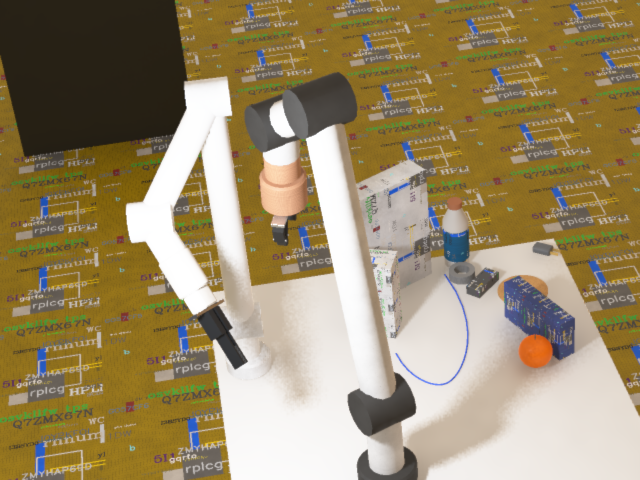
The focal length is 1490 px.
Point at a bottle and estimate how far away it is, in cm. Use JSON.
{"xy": [455, 233], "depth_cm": 307.7}
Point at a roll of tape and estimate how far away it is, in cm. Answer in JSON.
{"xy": [461, 277], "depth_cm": 307.3}
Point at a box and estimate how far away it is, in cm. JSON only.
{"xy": [482, 282], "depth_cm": 304.9}
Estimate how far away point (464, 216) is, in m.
3.074
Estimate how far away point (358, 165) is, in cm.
469.6
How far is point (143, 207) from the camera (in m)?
2.510
